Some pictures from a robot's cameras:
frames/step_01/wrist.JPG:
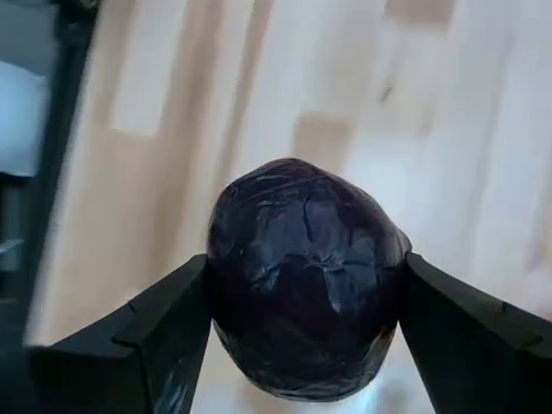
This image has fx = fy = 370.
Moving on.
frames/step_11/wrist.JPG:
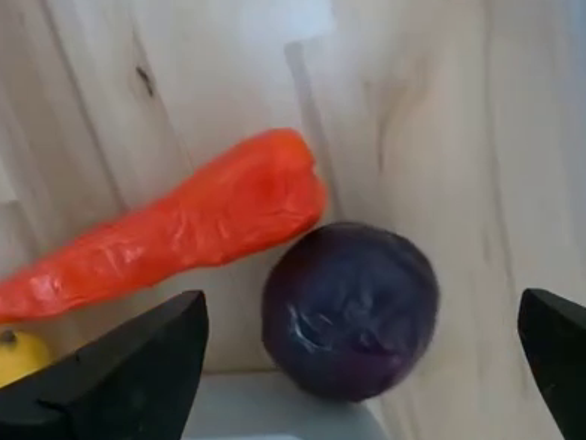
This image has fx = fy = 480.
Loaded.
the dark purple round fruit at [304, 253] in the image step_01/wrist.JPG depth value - 8.5 cm
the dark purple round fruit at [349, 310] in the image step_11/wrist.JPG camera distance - 15.0 cm
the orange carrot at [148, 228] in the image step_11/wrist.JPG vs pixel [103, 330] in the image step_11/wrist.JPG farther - pixel [103, 330] in the image step_11/wrist.JPG
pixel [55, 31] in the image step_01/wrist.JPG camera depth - 23.9 cm
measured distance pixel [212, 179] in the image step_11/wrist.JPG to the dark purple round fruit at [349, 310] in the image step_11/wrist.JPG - 6.1 cm
